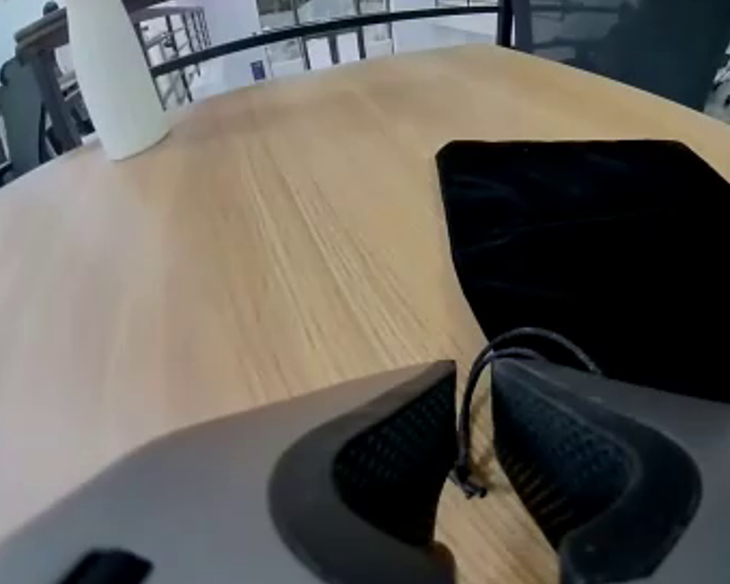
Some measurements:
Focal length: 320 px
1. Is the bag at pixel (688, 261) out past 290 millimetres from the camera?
No
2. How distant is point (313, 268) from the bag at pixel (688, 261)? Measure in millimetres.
Approx. 214 millimetres
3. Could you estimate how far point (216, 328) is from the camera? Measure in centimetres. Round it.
Approx. 18 centimetres
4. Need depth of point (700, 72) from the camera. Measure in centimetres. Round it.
Approx. 30 centimetres
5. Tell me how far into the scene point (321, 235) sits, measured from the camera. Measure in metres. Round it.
Approx. 0.21 metres
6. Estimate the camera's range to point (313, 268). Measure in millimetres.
Approx. 192 millimetres
